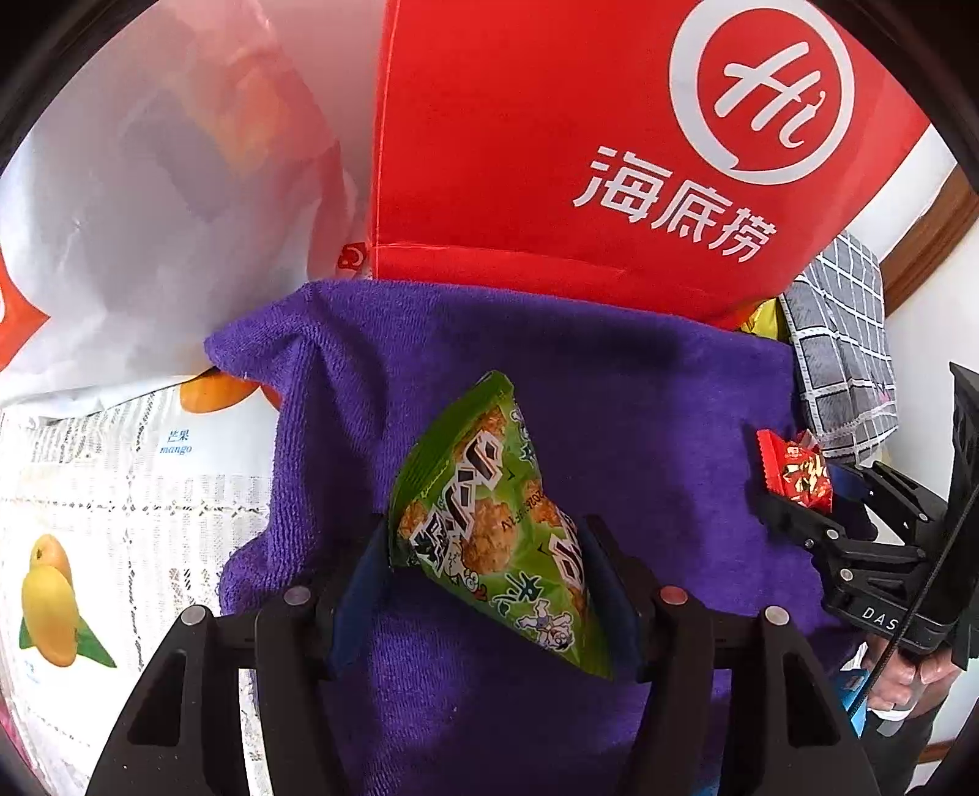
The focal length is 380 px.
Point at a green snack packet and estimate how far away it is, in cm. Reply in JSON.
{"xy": [470, 515], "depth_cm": 9.6}
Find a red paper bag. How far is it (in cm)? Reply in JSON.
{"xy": [674, 156], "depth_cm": 8.6}
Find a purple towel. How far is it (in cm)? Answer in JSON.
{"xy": [643, 410], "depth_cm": 16.9}
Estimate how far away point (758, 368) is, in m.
0.182
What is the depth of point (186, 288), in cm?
8.5
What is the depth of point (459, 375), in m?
0.147
